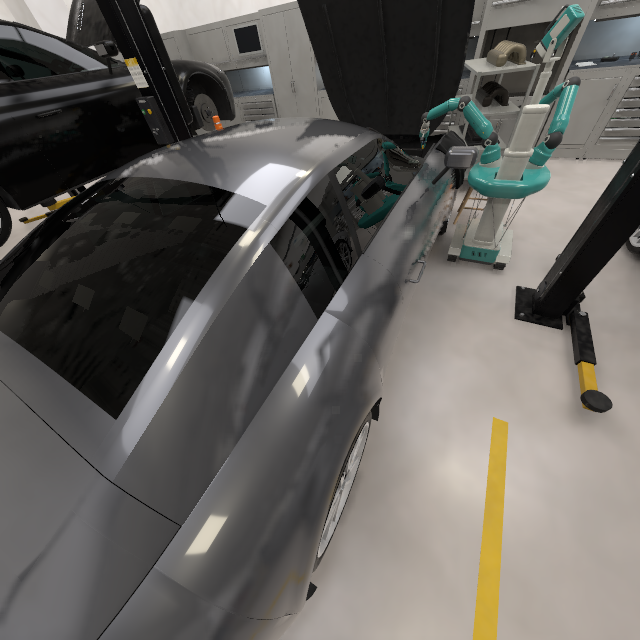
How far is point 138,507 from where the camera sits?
0.53 metres

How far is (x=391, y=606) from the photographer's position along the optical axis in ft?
3.55

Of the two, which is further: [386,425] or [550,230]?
[550,230]

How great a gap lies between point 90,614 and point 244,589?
276 millimetres

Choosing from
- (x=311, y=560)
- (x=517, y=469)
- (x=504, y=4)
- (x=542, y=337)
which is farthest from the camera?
(x=504, y=4)

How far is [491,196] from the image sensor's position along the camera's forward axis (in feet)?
6.36

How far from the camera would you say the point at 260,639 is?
592 mm

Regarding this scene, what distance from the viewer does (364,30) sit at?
2.31 metres

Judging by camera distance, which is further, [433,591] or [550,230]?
[550,230]

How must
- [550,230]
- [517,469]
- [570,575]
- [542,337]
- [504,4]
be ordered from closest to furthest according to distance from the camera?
[570,575], [517,469], [542,337], [550,230], [504,4]

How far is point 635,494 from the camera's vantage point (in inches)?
48.20

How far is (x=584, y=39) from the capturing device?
336.7 centimetres

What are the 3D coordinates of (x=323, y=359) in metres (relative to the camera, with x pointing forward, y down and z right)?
(0.837, 0.130, 0.012)

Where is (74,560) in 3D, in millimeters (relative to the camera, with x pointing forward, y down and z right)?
(491, 464, -474)

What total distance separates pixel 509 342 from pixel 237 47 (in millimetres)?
6762

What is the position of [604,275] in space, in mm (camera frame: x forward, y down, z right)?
(2159, -378, 2415)

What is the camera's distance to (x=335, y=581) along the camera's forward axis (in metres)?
1.15

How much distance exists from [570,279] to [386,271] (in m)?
1.44

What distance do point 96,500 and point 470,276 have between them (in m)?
2.71

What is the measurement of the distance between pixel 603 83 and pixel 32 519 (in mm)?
5827

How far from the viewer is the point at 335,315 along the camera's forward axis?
0.94 meters

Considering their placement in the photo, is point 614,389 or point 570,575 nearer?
point 570,575

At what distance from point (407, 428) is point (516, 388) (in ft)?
2.50
